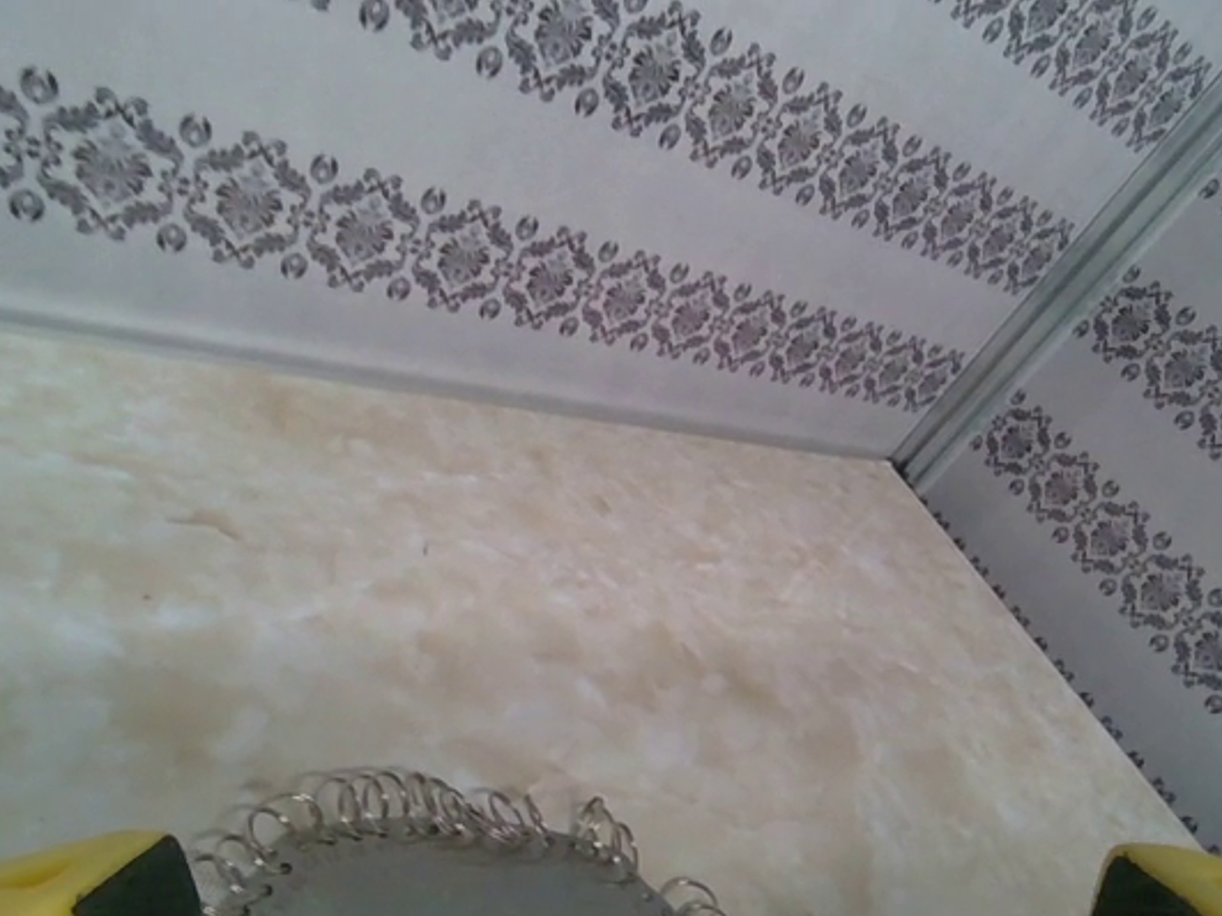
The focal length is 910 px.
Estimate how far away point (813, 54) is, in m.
0.52
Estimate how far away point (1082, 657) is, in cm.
76.6
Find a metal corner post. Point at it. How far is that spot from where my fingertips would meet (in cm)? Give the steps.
Where the fingertips would meet: at (641, 883), depth ≈ 9.4 cm
Metal corner post: at (1108, 224), depth ≈ 73.7 cm
Forward = object depth - fingertip depth = 73.7 - 9.4 = 64.3 cm
Right of the fingertips ≈ 38.9 cm
Down from the fingertips ≈ -30.4 cm
Straight-line distance = sqrt(forward^2 + right^2 + down^2) = sqrt(64.3^2 + 38.9^2 + (-30.4)^2) = 81.1 cm
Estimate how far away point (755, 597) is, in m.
0.55
